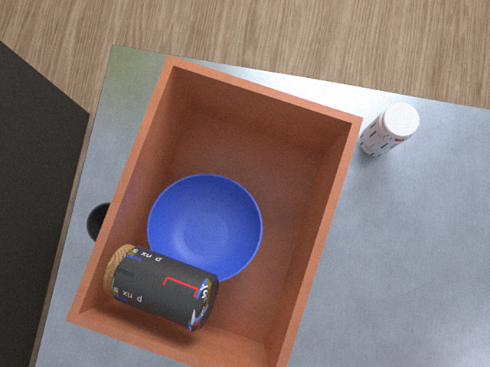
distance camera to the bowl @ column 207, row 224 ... 73.5 cm
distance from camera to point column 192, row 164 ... 81.7 cm
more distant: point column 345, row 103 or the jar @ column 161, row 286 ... point column 345, row 103
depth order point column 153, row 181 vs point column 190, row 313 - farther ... point column 153, row 181
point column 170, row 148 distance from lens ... 75.9 cm
